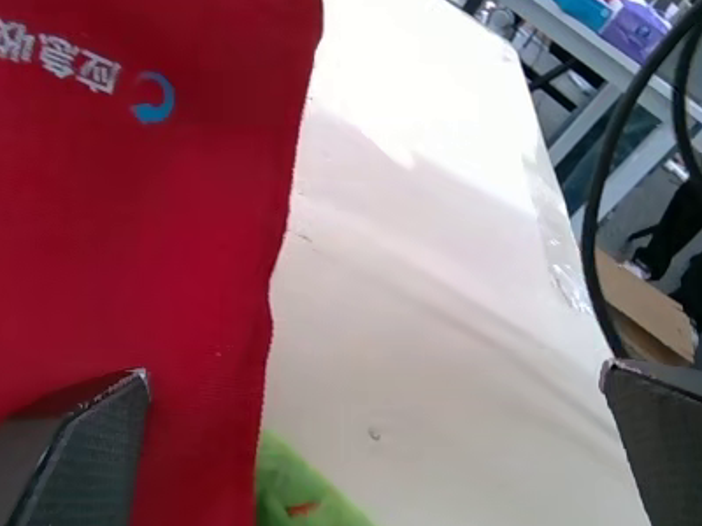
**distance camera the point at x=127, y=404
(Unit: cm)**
8.8 centimetres

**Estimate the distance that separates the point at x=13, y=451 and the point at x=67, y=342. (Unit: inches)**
1.3 inches

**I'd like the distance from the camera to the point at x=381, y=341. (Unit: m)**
0.227 metres

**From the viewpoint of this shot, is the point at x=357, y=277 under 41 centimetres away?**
yes

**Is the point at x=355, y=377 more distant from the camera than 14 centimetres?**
yes

